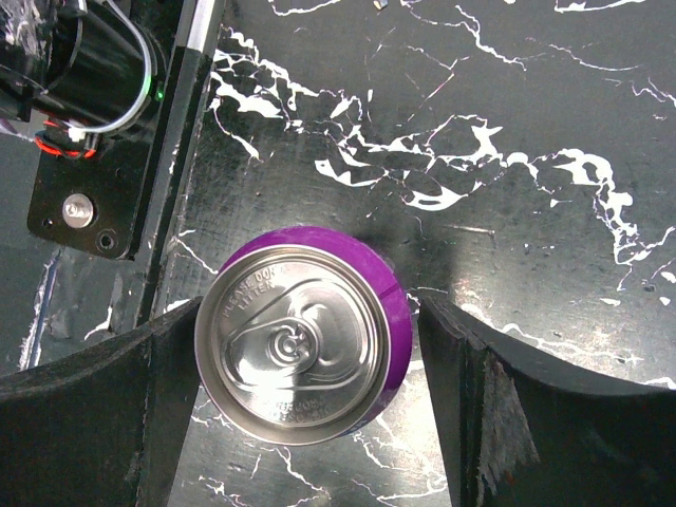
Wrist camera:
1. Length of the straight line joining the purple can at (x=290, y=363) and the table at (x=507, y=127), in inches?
6.6 inches
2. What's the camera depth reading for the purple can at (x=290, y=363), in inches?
4.5 inches
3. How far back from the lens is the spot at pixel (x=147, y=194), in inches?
9.4 inches
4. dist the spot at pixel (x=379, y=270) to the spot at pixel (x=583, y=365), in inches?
5.9 inches
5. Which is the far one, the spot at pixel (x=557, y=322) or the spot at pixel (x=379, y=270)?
The spot at pixel (x=557, y=322)
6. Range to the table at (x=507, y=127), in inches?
8.2 inches
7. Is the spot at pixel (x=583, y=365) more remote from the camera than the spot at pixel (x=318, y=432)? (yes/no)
Yes
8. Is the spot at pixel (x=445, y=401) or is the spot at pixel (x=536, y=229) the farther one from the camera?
The spot at pixel (x=536, y=229)
